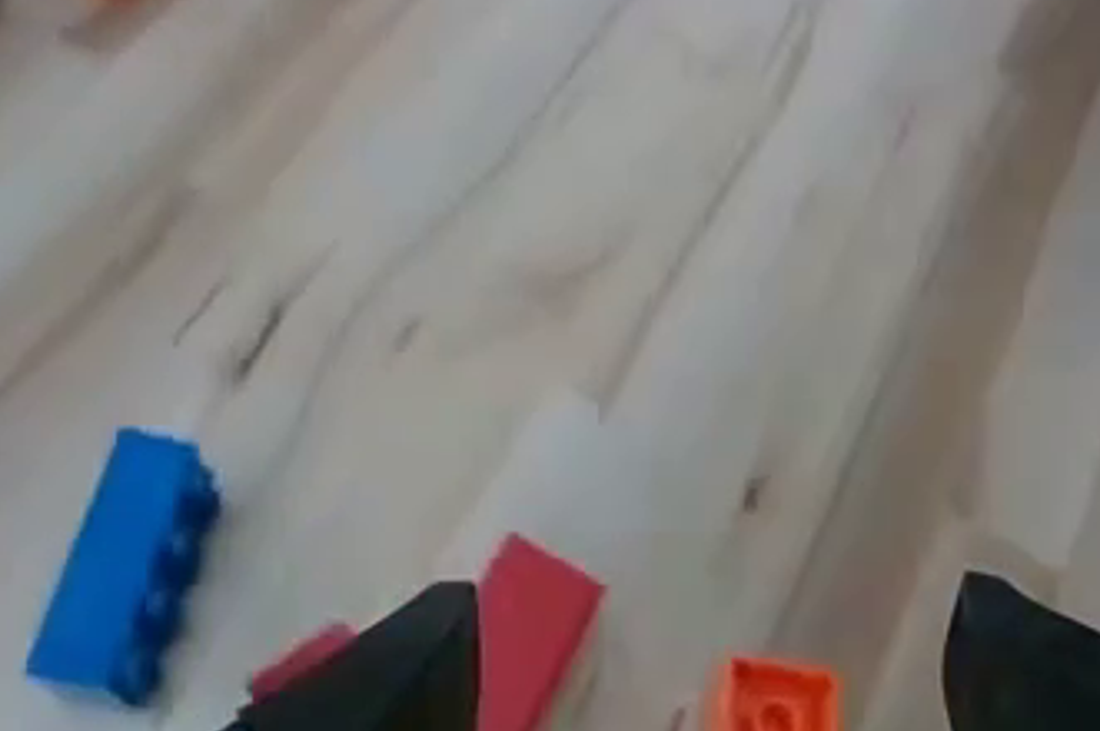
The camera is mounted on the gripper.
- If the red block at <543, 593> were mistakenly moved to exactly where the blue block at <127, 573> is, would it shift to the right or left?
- left
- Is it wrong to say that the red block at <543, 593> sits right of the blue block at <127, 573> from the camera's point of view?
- no
